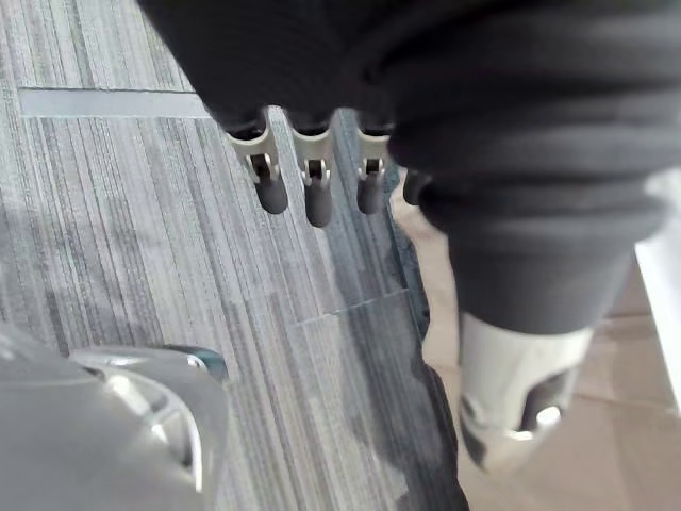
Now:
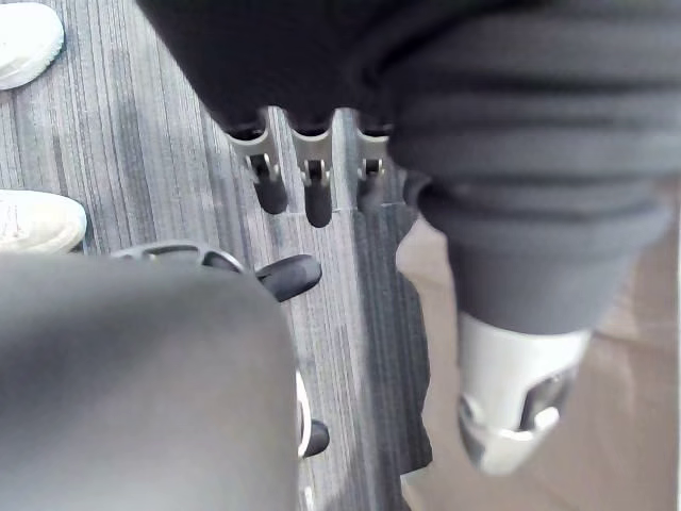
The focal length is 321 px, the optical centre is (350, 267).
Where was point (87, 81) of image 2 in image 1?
[84, 244]
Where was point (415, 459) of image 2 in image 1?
out of view
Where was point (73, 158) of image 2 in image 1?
[70, 326]
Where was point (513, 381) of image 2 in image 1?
on the gripper
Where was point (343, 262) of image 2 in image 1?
[347, 371]
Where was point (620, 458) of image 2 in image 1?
[650, 493]
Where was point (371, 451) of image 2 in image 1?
out of view
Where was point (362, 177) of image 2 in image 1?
on the gripper
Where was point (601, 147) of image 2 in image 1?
on the gripper
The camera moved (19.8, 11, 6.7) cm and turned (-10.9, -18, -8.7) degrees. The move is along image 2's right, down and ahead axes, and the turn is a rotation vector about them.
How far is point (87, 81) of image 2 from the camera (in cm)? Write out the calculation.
In image 1: (84, 244)
Lens distortion: small
Without the rotation = (84, 244) rotated by (10.9, 18, 8.7) degrees = (225, 162)
Parallax in x = 225 - 87 = 138 px
Pixels from centre = 225 - 350 = -125 px
Depth = (focal length * move right - pixels from centre * move ahead) / parallax = (321 * 19.8 - (-125) * 6.7) / 138 = (6355.8 - (-837.5)) / 138 = 7193.3 / 138 = 52.1 cm
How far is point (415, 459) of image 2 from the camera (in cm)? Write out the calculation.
In image 1: out of view, so can't triangulate
Depth by eye: about 66.0 cm
